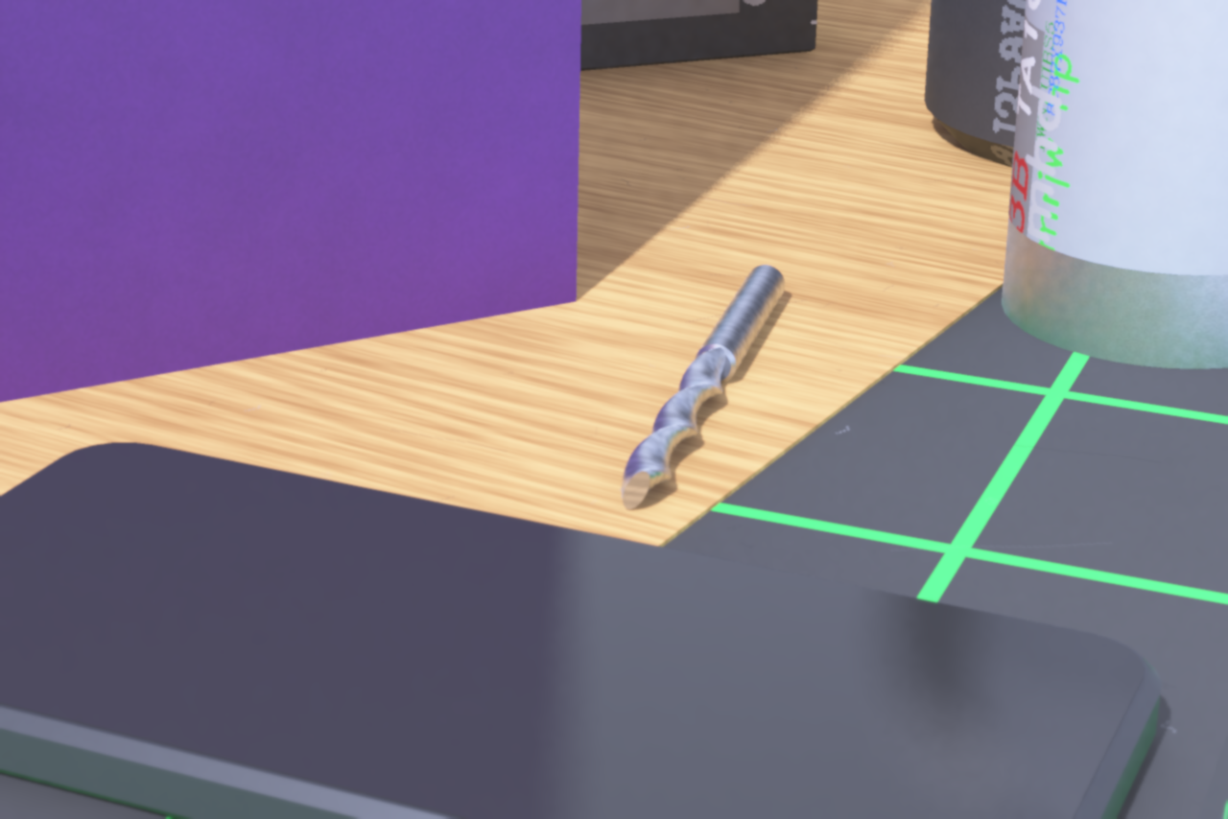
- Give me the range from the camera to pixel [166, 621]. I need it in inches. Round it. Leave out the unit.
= 12
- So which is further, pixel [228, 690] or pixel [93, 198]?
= pixel [93, 198]
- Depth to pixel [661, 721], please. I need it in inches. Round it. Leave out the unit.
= 11
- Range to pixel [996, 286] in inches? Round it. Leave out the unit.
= 17
